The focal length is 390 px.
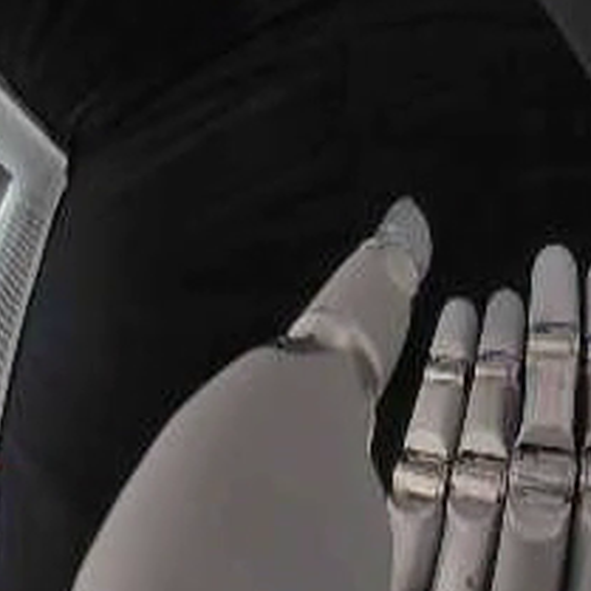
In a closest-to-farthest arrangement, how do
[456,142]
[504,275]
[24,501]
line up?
[504,275] < [456,142] < [24,501]

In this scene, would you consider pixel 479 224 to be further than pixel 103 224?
No

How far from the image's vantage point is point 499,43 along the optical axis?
0.822 meters

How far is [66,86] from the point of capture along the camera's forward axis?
1.415 m

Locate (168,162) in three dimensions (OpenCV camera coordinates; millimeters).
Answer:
(-418, -356, 1245)

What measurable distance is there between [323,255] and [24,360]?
1.272 metres

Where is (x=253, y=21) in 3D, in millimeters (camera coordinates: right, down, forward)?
(-164, -776, 1281)

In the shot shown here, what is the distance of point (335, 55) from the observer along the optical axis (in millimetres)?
1057

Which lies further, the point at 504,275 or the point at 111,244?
the point at 111,244

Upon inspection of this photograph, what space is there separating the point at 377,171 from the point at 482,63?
349 mm

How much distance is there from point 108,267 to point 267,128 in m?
0.612

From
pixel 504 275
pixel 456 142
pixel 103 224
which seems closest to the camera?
pixel 504 275

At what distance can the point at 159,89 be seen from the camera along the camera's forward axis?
1478 mm

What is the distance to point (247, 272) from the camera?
89.3cm

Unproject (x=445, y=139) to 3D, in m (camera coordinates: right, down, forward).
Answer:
(0.310, -0.277, 0.779)

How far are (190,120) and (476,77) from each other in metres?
0.893

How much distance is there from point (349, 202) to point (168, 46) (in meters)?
0.976

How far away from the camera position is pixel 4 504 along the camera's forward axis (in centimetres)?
111.9

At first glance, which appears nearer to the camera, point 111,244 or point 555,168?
point 555,168

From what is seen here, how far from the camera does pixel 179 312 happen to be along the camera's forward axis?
958 millimetres

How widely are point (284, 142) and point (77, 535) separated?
39.29 inches

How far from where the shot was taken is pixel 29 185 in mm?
1516

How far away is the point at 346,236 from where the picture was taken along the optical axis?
0.802 metres
